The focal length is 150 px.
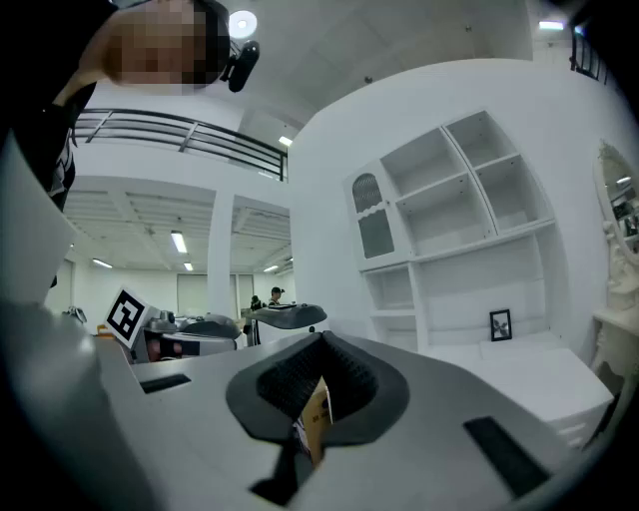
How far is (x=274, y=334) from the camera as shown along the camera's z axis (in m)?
0.90

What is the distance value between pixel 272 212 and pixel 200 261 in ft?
13.86

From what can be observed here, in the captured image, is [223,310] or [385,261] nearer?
[385,261]

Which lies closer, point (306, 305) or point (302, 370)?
point (302, 370)

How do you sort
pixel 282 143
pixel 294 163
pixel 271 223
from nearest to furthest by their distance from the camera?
pixel 294 163 → pixel 271 223 → pixel 282 143

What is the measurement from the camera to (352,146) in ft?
4.28

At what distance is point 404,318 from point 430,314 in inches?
6.77

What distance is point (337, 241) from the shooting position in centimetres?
139.5

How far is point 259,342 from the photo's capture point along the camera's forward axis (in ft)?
3.15

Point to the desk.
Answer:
[539,375]

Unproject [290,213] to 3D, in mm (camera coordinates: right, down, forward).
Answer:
(-484, -655, 2126)

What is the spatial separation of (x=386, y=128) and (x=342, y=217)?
91.2 centimetres

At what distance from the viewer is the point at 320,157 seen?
168.7 centimetres

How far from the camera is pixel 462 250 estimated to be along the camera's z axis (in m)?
0.54

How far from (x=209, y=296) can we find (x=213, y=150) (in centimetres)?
212.9

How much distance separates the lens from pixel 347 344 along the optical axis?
8.9cm

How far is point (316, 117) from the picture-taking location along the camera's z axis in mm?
1904

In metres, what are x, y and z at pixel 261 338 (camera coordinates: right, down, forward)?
(-0.440, 0.575, 0.951)
